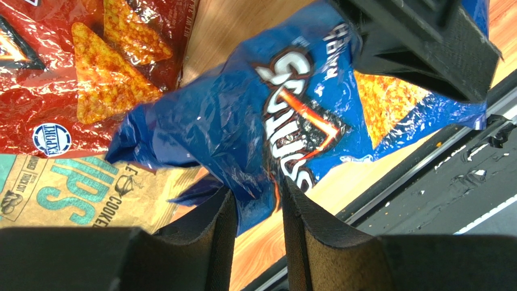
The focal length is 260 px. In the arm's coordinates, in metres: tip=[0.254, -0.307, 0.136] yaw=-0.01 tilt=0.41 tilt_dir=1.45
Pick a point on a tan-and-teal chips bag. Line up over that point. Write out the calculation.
Tan-and-teal chips bag: pixel (66, 191)
Going straight down, the gripper lands at: (260, 181)
Offset right in the picture ≈ -0.188 m
Offset up in the picture ≈ -0.071 m
Picture right, in the arm's axes = (cos(yaw), sin(yaw)) = (cos(-0.01), sin(-0.01)) = (1.000, -0.010)
Picture up, in the arm's axes = (-sin(yaw), cos(yaw)) = (0.010, 1.000)
Move = offset right × picture right + offset up × picture up = -0.188 × (1.000, -0.010) + (-0.071) × (0.010, 1.000) = (-0.189, -0.069) m
Goal = tip + move = (0.254, -0.307) + (-0.189, -0.069) = (0.065, -0.376) m
Distance to move = √((-0.189)² + (-0.069)²) = 0.201 m
Lined up already (within 0.02 m)? 0.201 ≥ 0.02, so no
